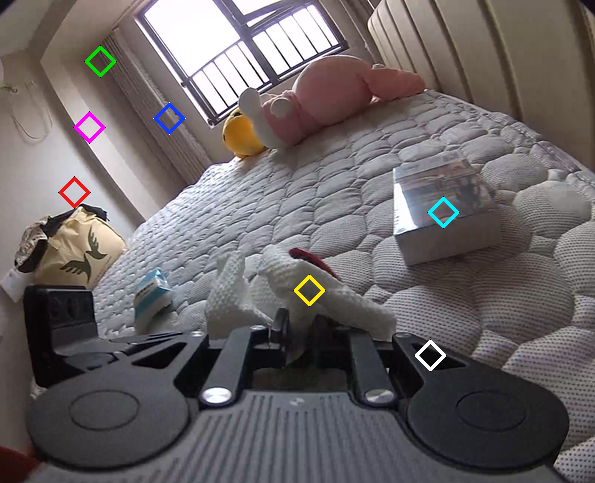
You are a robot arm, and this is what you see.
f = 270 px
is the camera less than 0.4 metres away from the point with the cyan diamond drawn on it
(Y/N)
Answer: Y
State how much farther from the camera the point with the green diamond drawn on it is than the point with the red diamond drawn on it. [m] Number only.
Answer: 0.24
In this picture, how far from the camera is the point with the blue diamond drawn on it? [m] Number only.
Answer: 2.06
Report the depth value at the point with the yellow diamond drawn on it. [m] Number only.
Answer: 0.11
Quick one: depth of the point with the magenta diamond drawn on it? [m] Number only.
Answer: 1.56
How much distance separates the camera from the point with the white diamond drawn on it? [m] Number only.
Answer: 0.07
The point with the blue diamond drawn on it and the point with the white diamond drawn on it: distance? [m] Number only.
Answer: 2.59
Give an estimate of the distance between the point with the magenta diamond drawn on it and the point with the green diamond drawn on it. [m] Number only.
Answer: 0.94
